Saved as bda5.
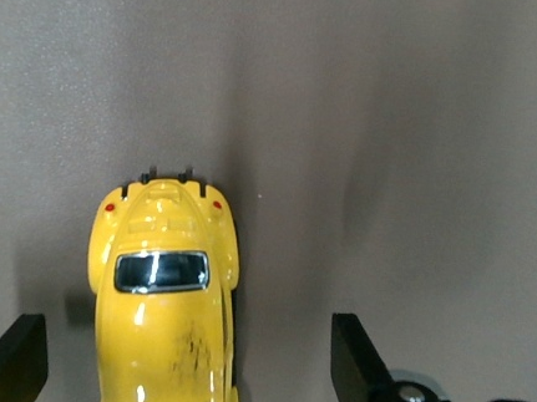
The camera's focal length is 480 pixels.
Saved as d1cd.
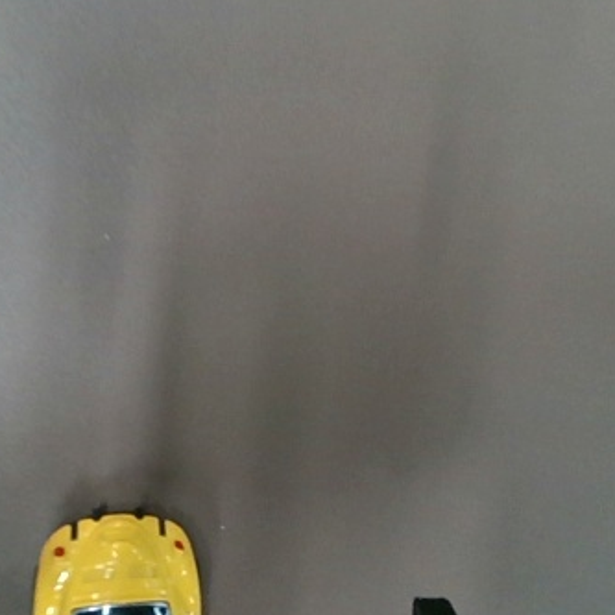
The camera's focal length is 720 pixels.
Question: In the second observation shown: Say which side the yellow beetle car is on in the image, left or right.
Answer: left

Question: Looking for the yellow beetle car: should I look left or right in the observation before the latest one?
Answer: left

